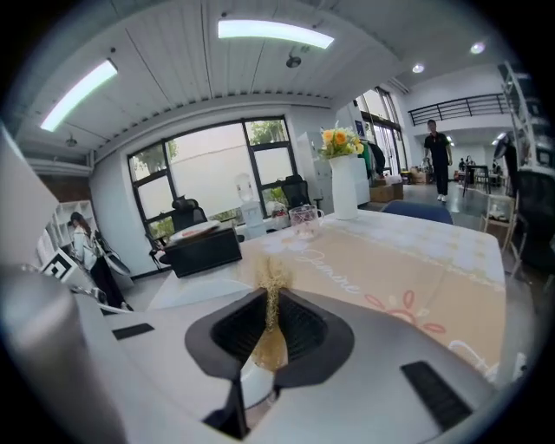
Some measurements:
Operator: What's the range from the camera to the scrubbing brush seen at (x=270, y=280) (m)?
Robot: about 0.105 m
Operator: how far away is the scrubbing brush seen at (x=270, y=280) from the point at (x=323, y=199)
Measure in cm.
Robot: about 247.9 cm
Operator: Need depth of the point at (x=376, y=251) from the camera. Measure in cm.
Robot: about 23.6 cm
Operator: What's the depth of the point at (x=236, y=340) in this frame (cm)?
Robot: about 6.4 cm
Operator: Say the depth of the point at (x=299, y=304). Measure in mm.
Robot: about 75 mm
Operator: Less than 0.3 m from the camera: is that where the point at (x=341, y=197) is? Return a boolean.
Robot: false
